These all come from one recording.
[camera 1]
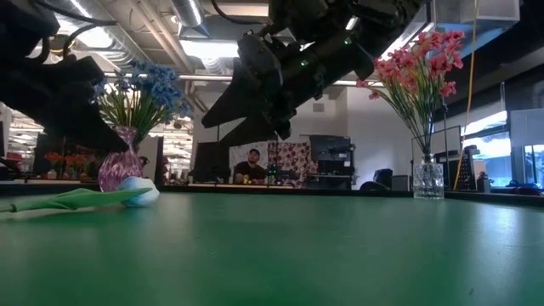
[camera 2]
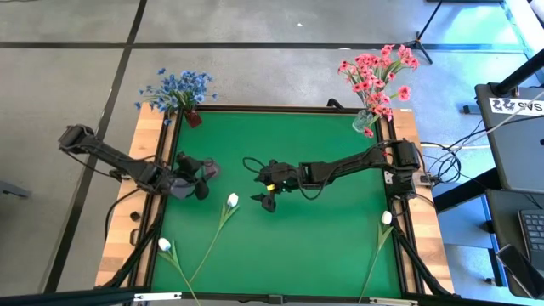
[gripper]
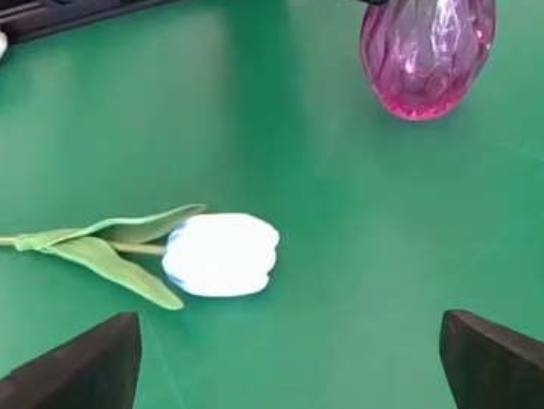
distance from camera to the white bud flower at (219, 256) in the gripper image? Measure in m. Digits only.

0.211

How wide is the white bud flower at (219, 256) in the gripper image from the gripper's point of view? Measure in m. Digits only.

0.049

